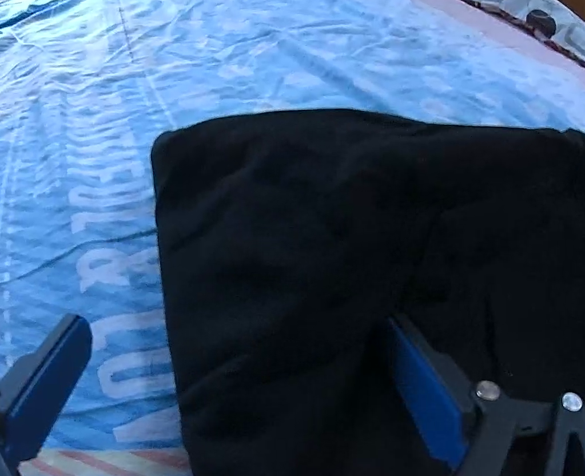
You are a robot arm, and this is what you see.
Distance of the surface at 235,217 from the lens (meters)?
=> 0.113 m.
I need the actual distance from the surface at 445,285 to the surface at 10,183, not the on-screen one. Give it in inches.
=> 9.5 in.
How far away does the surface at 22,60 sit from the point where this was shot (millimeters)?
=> 274 mm.
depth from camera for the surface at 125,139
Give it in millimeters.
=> 202 mm.
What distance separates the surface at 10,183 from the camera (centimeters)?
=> 16.7 cm.
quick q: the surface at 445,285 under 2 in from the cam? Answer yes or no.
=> No.
